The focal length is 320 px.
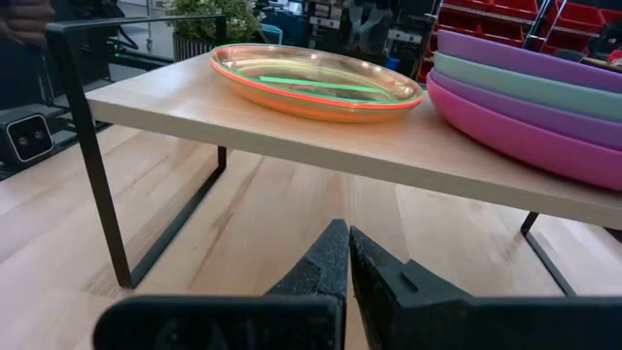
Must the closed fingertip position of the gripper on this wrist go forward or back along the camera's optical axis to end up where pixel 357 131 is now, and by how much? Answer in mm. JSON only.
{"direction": "forward", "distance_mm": 69}

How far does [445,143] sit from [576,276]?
0.887 feet

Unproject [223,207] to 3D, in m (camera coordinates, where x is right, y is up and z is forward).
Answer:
(-0.094, -0.033, 0.329)

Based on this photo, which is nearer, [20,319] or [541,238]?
[20,319]

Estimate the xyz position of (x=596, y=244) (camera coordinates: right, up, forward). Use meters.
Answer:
(0.350, -0.084, 0.382)

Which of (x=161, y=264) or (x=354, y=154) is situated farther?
(x=161, y=264)

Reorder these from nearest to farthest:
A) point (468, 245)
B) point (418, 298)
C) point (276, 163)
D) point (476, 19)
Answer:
point (418, 298), point (468, 245), point (276, 163), point (476, 19)

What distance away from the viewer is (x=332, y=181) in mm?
412

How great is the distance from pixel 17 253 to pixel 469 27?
4.143 metres

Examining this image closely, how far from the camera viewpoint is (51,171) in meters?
0.333

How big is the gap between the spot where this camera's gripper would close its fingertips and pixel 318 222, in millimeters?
227

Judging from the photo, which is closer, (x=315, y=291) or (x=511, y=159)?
(x=315, y=291)

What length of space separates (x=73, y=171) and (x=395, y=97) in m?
0.343

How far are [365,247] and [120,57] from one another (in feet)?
2.712

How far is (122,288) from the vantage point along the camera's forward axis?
0.228m

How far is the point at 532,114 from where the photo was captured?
5.97 inches

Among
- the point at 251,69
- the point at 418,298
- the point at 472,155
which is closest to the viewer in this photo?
the point at 418,298

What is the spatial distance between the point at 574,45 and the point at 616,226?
182.05 inches

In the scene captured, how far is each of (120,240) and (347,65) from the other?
0.228 metres

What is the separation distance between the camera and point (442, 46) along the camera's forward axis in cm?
20.8

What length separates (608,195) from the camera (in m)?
0.158

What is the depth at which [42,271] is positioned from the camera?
0.228 metres

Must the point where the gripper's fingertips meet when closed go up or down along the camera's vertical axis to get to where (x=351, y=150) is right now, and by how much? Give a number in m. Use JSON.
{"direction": "up", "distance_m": 0.032}

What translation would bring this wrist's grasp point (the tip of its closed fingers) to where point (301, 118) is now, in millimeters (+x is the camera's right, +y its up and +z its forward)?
(-17, 52, 72)

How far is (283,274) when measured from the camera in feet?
0.871

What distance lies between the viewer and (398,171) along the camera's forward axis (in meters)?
0.155

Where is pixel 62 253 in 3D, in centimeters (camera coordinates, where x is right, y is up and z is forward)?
(-19.7, -6.1, 24.5)
